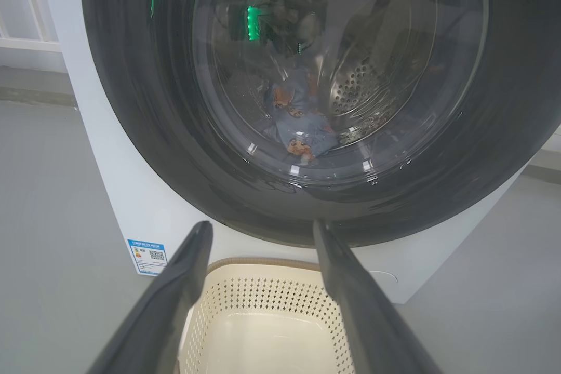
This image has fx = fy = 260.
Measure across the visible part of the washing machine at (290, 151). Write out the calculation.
Actual span ≈ 53.1 cm
Opposite edges: (93, 151), (536, 151)
Span in pixels = 536 − 93 = 443 px
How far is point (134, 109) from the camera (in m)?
0.266
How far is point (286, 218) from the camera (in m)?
0.353
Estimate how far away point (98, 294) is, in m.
0.492
